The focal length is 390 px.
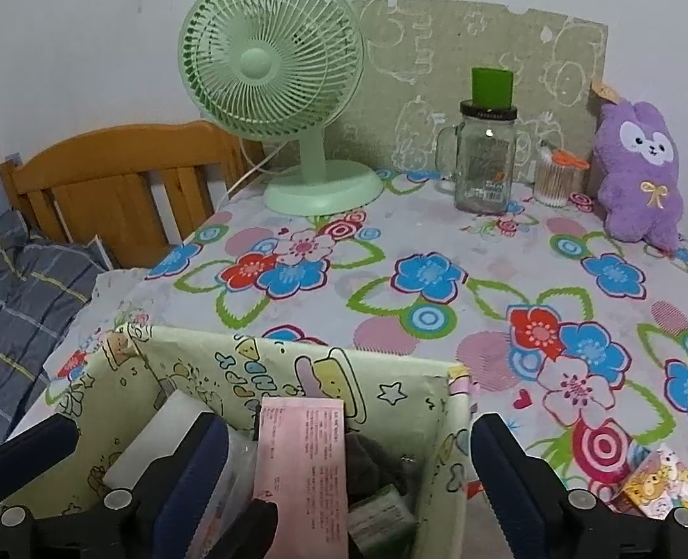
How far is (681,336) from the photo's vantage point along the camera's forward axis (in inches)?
11.14

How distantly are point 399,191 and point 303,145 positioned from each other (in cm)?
15.3

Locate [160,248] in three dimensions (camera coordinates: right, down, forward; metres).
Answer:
(-0.440, -0.082, 0.875)

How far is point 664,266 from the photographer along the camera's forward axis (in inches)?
14.90

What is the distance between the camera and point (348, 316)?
0.349 meters

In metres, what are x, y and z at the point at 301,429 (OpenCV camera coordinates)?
(-0.019, 0.067, 0.167)

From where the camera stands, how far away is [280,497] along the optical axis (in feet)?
0.462

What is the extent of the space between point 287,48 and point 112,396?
1.164 feet

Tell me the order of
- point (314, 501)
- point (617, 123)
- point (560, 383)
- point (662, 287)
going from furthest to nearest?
point (617, 123), point (662, 287), point (560, 383), point (314, 501)

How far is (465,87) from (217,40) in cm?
36.3

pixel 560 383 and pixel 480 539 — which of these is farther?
pixel 560 383

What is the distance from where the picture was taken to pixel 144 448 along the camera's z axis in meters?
0.175

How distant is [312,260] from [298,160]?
0.308 meters

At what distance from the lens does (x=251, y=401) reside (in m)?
0.206

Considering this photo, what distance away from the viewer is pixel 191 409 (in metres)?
0.200

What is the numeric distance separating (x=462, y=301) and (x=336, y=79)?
267mm

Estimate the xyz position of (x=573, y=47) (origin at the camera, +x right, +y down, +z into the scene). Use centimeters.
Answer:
(33.0, -35.0, 43.3)

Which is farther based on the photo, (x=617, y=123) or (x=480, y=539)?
(x=617, y=123)

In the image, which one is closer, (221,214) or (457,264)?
(457,264)

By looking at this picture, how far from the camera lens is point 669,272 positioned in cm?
36.7

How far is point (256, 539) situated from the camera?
84 mm

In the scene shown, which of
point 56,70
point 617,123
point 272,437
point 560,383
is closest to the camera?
point 272,437

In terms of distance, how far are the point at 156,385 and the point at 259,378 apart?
81 millimetres
